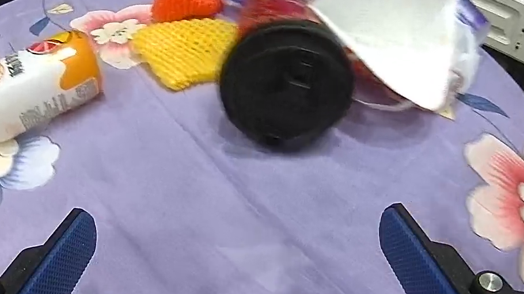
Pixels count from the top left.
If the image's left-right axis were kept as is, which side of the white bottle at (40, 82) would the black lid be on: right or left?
right
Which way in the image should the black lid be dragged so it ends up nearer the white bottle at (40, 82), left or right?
left
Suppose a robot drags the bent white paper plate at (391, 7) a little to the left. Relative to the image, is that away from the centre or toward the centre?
toward the centre
